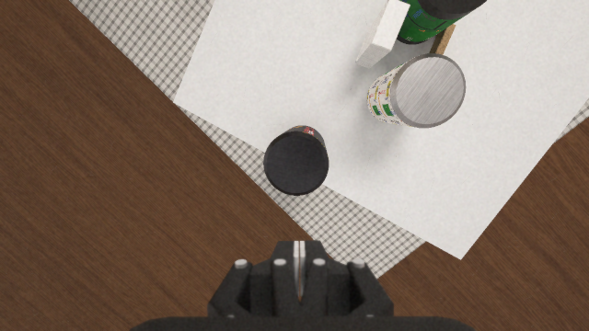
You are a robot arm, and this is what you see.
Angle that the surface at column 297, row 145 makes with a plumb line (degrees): 90
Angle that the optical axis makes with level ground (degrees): 77
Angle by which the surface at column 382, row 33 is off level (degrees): 1
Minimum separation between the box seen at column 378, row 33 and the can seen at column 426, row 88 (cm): 1.7
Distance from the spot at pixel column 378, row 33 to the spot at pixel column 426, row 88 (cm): 6.8
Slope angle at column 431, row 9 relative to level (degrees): 89
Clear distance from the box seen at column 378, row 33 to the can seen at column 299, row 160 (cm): 10.1
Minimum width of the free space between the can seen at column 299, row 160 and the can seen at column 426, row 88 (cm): 7.3
